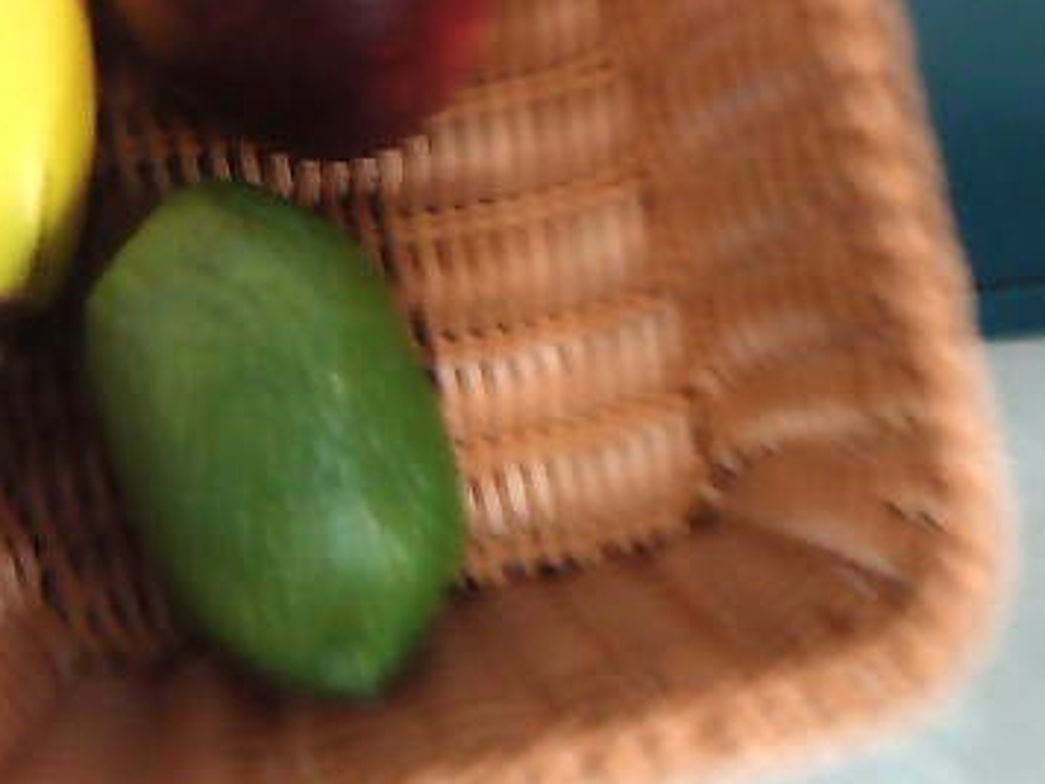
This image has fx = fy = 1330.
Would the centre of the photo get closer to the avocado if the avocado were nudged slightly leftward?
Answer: no
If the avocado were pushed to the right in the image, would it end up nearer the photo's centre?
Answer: yes
